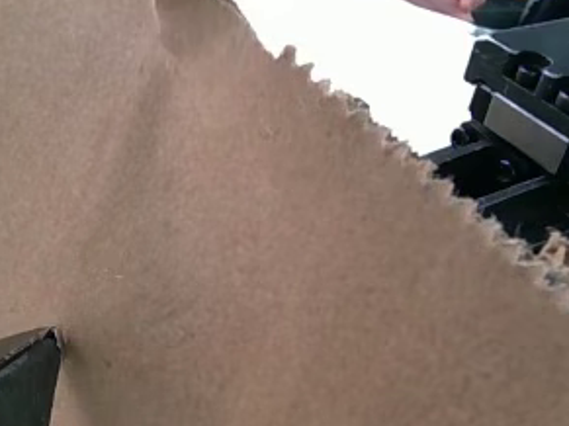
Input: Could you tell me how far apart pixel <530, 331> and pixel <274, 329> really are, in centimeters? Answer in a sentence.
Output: The segment joining pixel <530, 331> and pixel <274, 329> has a length of 3 centimetres.
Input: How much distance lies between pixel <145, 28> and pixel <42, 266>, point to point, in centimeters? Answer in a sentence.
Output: The vector from pixel <145, 28> to pixel <42, 266> has a length of 3 centimetres.
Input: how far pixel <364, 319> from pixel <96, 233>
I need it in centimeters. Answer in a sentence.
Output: Measured in 3D, the distance from pixel <364, 319> to pixel <96, 233> is 4 centimetres.
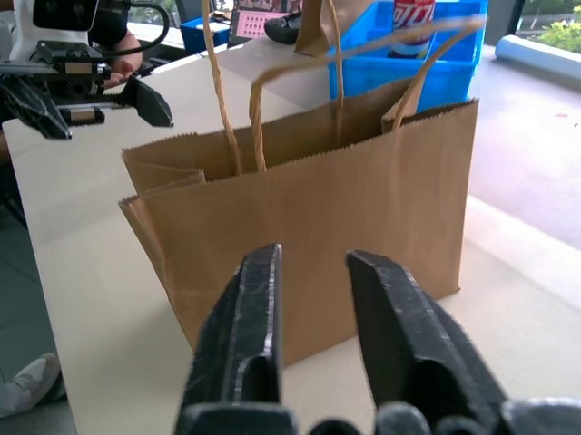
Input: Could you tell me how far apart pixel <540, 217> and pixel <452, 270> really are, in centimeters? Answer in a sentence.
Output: The segment joining pixel <540, 217> and pixel <452, 270> has a length of 14 centimetres.
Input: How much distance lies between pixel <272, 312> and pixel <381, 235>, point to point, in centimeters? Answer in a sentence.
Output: The vector from pixel <272, 312> to pixel <381, 235> has a length of 17 centimetres.
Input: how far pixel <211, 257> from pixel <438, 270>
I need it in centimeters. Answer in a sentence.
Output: Measured in 3D, the distance from pixel <211, 257> to pixel <438, 270> is 17 centimetres.
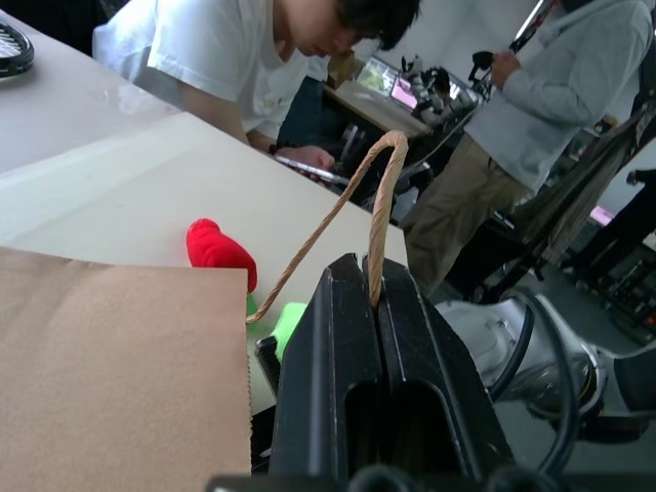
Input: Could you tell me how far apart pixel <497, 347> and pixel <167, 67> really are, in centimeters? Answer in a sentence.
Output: The segment joining pixel <497, 347> and pixel <167, 67> has a length of 62 centimetres.
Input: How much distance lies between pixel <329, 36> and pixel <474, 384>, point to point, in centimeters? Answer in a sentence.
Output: The vector from pixel <329, 36> to pixel <474, 384> has a length of 76 centimetres.
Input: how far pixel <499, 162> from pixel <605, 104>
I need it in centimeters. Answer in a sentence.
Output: Measured in 3D, the distance from pixel <499, 162> to pixel <605, 104> is 29 centimetres.
